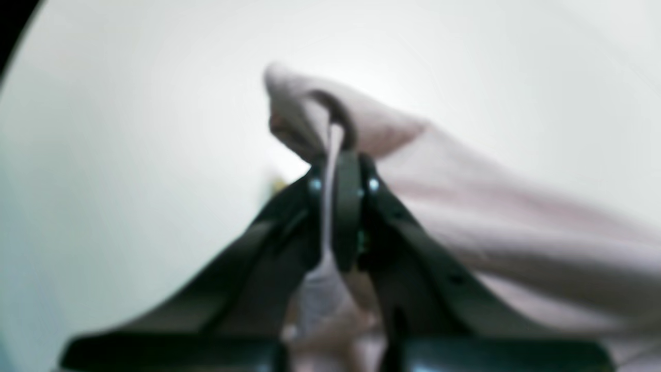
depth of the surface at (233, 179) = 173 millimetres
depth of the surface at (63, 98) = 183 millimetres
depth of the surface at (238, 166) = 175 millimetres
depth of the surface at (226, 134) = 181 millimetres
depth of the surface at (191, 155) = 176 millimetres
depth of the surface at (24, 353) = 141 millimetres
